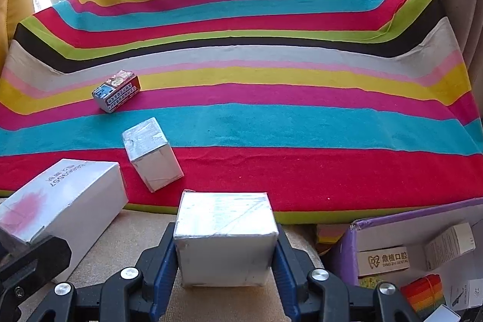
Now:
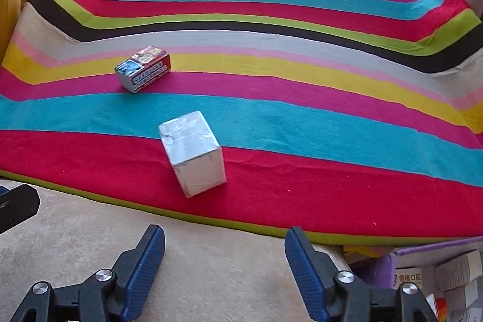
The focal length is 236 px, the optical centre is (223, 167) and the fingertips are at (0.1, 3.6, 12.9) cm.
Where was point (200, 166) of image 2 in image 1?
[154, 161]
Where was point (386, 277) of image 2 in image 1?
[348, 251]
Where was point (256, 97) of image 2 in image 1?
[213, 103]
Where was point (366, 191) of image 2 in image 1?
[318, 171]
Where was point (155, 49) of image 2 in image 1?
[125, 73]
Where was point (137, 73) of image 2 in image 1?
[110, 95]
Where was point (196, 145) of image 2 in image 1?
[149, 144]
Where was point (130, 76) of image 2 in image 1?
[104, 98]
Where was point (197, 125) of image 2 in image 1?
[151, 128]
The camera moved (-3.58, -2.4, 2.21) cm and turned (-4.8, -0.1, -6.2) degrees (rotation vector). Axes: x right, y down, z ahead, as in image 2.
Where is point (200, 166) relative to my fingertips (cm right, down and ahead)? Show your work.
In image 1: (154, 161)
Lens distortion: small
Without the rotation = (154, 161) rotated by (4.8, 0.1, 6.2) degrees = (156, 134)
Disparity in x = 156 − 200 = -44 px
Pixels from centre = 156 − 223 = -67 px
Depth = (focal length × move right − pixels from centre × move ahead) / disparity = (236 × (-3.58) − (-67) × 2.21) / (-44) = (-844.88 − (-148.07)) / (-44) = -696.81 / (-44) = 15.8 cm
Right of the camera = (x − centre x) × depth / focal length = (200 − 223) × 15.8 / 236 = -1.5 cm
Down from the camera = (y − centre y) × depth / focal length = (166 − 167) × 15.8 / 236 = -0.1 cm
From the fingertips = (right, down, depth) − fingertips = (-1.5, -0.1, 15.8) − (0.1, 3.6, 12.9) = (-1.6, -3.7, 2.9) cm
Is that point where the fingertips would close? no
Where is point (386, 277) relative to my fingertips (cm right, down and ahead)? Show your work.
In image 1: (348, 251)
Lens distortion: too large to triangulate
Depth ≈ 13.3 cm
Right of the camera ≈ 12.4 cm
Down from the camera ≈ 8.4 cm
From the fingertips = (right, down, depth) − fingertips = (12.4, 8.4, 13.3) − (0.1, 3.6, 12.9) = (12.3, 4.8, 0.4) cm
Is that point where the fingertips would close? no
